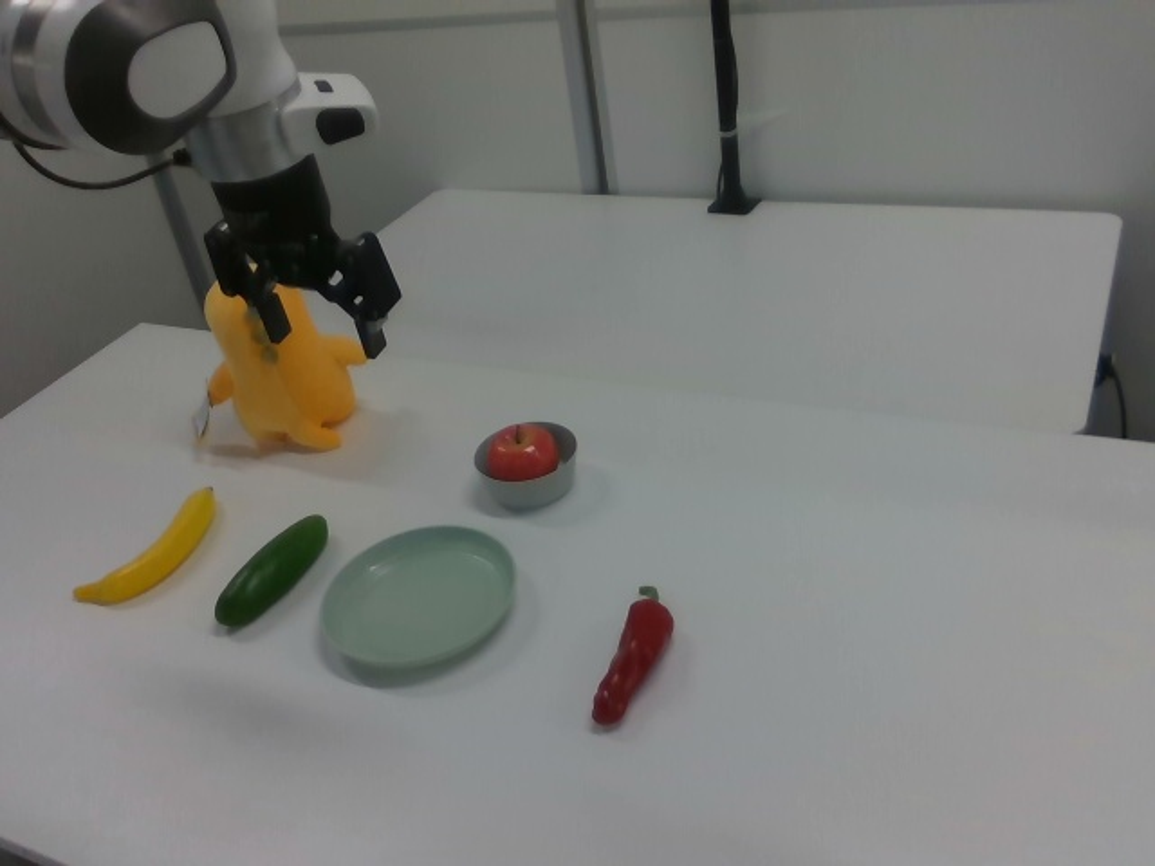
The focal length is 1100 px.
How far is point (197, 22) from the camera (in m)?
0.639
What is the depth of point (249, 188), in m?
0.758
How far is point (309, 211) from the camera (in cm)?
77.8
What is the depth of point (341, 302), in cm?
82.3
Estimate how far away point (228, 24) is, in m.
0.675
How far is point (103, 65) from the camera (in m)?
0.604
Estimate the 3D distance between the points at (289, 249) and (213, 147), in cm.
10.6
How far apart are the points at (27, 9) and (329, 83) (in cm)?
20.1
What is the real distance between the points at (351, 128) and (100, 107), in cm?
18.3
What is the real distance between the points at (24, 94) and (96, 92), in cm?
5.0
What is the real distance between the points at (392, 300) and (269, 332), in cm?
12.6
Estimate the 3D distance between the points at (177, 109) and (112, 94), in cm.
3.9
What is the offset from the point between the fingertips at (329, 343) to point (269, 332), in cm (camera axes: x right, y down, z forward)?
-4.9, -0.9, 0.2
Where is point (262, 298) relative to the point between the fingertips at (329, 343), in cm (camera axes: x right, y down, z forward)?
-4.6, -3.3, -2.6
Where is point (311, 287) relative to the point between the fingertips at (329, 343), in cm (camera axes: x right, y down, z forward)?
-0.1, -3.8, -5.5
